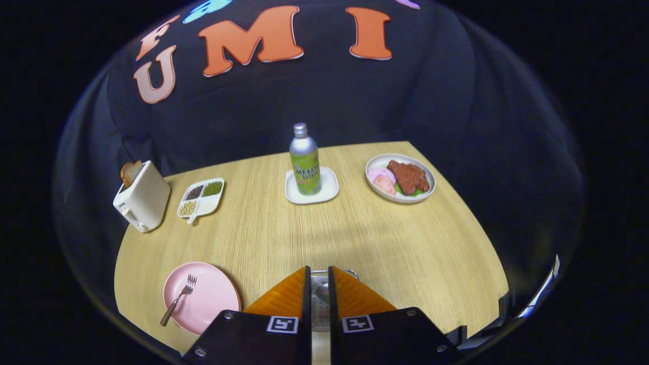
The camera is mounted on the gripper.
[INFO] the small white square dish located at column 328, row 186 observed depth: 19 inches
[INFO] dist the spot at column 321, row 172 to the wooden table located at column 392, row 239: 11 inches
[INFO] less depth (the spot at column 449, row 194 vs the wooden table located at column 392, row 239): The wooden table located at column 392, row 239
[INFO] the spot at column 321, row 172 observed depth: 21 inches
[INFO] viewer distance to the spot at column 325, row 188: 19 inches
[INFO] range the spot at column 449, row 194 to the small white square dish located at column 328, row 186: 14 inches
